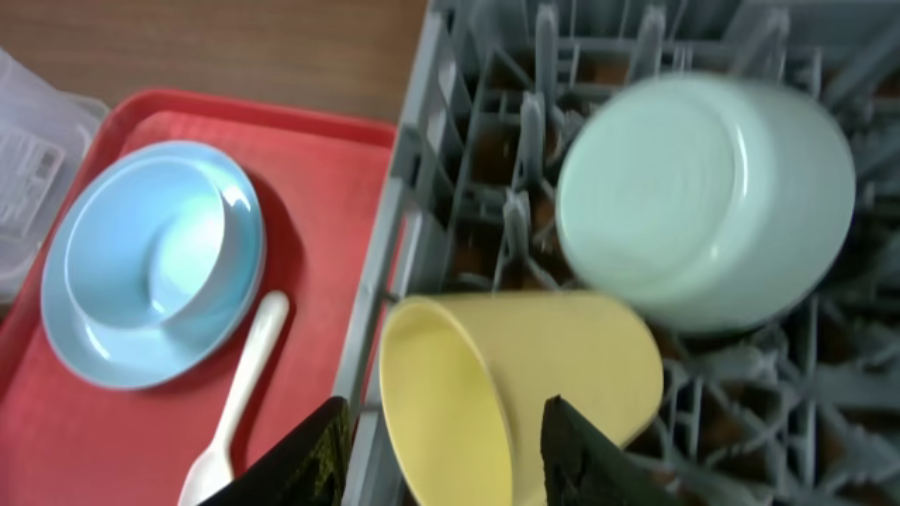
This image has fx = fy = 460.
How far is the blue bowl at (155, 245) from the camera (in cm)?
31.9
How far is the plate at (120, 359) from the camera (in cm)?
32.5
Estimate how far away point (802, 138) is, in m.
0.166
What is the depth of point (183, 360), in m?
0.315
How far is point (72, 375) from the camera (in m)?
0.341
